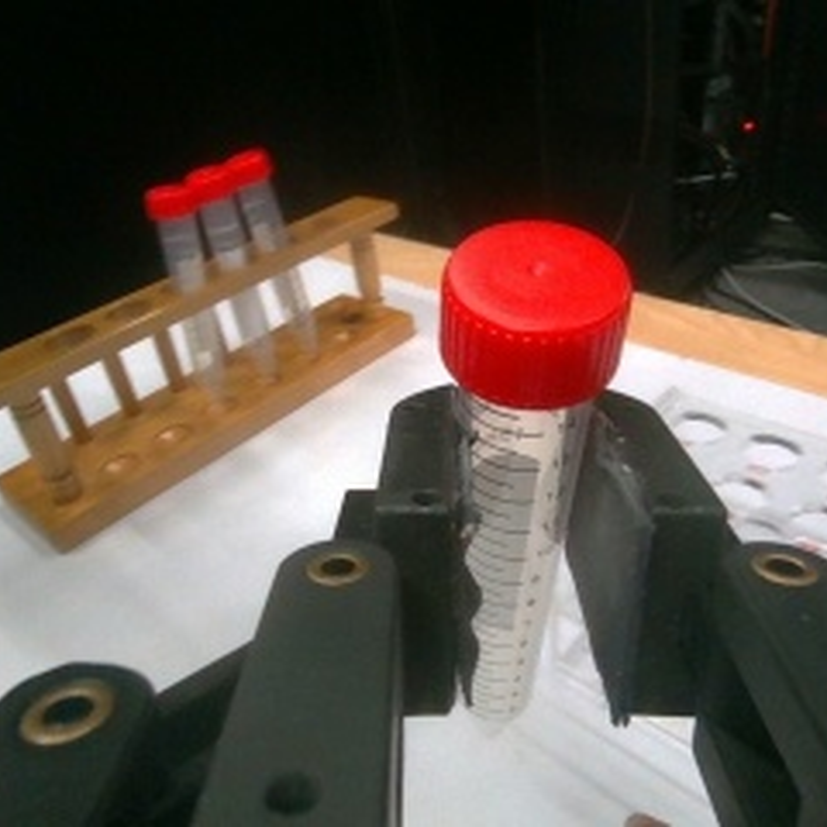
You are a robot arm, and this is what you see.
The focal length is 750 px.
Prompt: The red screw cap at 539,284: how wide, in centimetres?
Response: roughly 1.6 cm

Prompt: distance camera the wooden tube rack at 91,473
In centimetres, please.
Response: 36.4 cm or so.

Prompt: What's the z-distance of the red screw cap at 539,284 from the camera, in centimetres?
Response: It's 6.7 cm away.

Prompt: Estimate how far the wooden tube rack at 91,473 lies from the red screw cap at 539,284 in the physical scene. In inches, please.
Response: Around 13.8 in, point to point.

